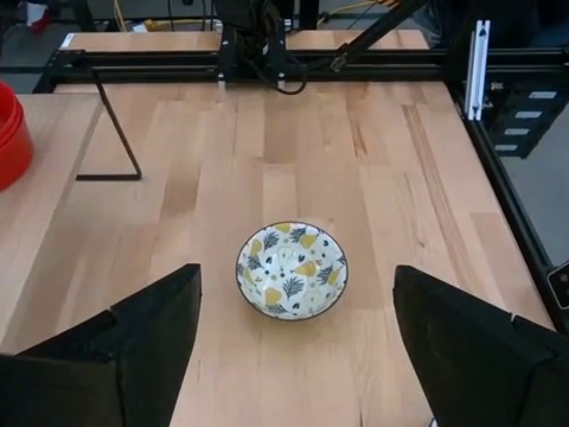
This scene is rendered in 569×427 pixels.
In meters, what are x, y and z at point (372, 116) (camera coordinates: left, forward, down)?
(-0.149, 0.662, -0.164)

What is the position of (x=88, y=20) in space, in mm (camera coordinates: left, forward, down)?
(1114, 2111, -1093)

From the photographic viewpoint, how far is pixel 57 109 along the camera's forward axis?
0.418 metres

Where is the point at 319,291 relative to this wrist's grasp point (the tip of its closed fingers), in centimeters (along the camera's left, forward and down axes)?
(-3.6, 33.4, 6.9)

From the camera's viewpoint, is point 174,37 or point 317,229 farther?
point 174,37

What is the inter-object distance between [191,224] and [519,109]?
67.8 cm

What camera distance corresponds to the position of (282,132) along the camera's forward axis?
63.0 cm

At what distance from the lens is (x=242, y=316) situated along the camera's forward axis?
1.437 ft

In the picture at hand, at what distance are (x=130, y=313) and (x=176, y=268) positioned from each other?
0.418m

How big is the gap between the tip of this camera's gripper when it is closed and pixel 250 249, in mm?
334

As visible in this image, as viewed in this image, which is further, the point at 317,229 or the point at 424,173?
the point at 424,173

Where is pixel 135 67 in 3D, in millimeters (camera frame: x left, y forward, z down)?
(282, 710, -276)

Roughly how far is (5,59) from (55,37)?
336mm

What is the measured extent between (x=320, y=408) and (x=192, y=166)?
14.76 inches

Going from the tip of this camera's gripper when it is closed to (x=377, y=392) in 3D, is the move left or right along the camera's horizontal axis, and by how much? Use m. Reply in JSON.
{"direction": "right", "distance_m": 0.091}

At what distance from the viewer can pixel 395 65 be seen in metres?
0.730

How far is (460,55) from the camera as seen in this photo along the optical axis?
68.5 centimetres

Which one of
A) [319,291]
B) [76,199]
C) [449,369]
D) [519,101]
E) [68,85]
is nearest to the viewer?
[449,369]

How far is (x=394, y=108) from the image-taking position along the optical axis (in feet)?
2.224

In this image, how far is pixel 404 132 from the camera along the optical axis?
64.2cm

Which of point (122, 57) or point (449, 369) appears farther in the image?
point (122, 57)

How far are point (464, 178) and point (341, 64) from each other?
299 millimetres

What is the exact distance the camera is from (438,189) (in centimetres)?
56.7

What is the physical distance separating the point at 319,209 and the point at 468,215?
205 mm

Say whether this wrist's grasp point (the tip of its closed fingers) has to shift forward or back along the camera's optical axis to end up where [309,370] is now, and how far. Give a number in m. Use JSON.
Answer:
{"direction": "forward", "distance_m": 0.296}

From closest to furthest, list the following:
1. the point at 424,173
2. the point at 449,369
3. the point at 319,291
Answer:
the point at 449,369 → the point at 319,291 → the point at 424,173

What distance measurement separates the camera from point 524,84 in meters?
0.736
